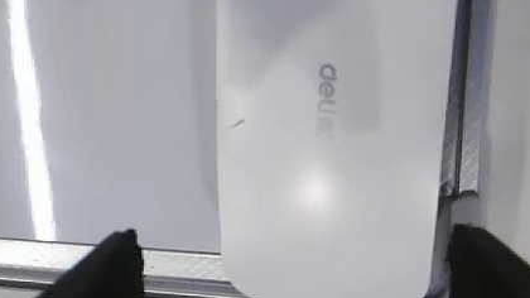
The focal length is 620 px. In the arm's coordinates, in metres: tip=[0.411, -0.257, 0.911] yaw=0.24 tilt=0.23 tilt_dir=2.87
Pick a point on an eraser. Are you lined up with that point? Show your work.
Eraser: pixel (335, 86)
Where the gripper would land: (325, 173)
Offset right in the image ≈ 0.002 m
Offset up in the image ≈ 0.024 m
Image right, in the arm's axes = (cos(yaw), sin(yaw)) = (cos(0.24), sin(0.24)) = (0.971, 0.238)
Image up, in the arm's axes = (-sin(yaw), cos(yaw)) = (-0.238, 0.971)
Move = offset right × image right + offset up × image up = 0.002 × (0.971, 0.238) + 0.024 × (-0.238, 0.971) = (-0.004, 0.024) m
Target = tip + move = (0.411, -0.257) + (-0.004, 0.024) = (0.407, -0.233) m
Length of the move = √((-0.004)² + 0.024²) = 0.024 m
Lined up (within 0.02 m)? 0.024 ≥ 0.02, so no
